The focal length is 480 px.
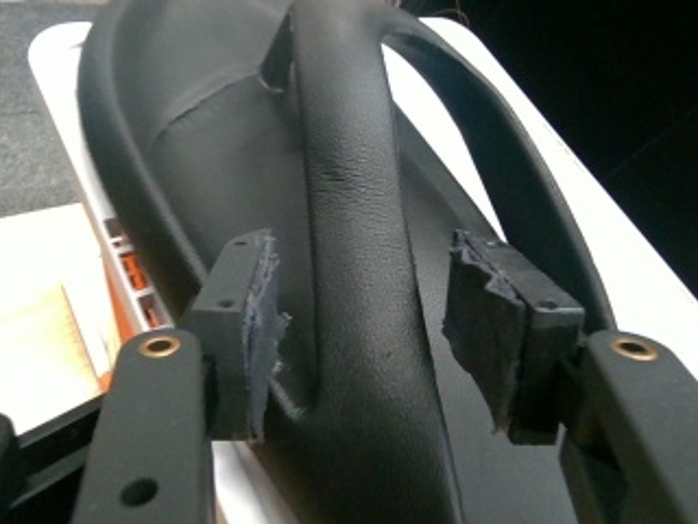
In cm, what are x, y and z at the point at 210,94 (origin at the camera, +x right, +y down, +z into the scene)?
(-5.1, -6.2, 17.2)

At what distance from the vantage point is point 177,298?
0.111 m

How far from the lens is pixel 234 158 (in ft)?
0.536

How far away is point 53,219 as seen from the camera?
299mm

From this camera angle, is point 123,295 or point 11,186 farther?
point 11,186

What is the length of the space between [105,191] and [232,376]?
0.092m

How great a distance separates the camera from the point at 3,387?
244mm

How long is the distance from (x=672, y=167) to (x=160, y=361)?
1237 mm

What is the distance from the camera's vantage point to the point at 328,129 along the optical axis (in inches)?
4.86

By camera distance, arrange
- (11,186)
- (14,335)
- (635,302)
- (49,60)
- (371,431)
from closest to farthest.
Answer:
(371,431) → (49,60) → (635,302) → (14,335) → (11,186)

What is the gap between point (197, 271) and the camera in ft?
0.367

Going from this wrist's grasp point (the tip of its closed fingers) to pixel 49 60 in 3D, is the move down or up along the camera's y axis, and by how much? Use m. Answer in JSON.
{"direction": "up", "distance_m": 0.072}

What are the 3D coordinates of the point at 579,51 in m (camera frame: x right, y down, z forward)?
(0.540, -0.496, 1.149)

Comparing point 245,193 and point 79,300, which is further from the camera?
point 79,300

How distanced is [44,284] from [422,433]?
27.0cm

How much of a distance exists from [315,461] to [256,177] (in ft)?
0.319

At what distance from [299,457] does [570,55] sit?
1.305 metres

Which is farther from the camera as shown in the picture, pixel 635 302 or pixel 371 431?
pixel 635 302

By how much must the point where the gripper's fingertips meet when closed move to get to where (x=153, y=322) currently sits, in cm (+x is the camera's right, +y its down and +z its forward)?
(-5.6, 1.5, 1.6)

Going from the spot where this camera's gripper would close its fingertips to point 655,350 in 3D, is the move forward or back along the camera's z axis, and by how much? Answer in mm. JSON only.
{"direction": "back", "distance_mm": 39}

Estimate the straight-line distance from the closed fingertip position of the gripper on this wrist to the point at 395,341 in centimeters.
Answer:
1.9

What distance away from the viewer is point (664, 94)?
103.7 cm

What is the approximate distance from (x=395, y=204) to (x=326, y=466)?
0.062 meters

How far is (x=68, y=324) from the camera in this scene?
27.3 cm

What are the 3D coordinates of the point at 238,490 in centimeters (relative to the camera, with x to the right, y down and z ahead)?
(-2.7, 5.6, 11.4)

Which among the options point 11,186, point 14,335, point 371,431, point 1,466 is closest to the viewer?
point 1,466

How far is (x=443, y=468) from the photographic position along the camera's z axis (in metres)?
0.092
